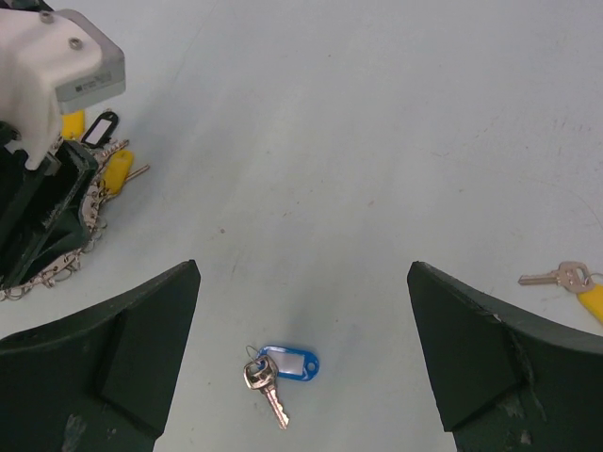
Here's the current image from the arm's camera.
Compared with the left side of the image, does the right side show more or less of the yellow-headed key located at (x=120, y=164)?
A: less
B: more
A: less
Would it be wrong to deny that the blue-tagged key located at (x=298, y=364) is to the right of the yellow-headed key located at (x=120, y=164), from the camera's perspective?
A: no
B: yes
B: yes
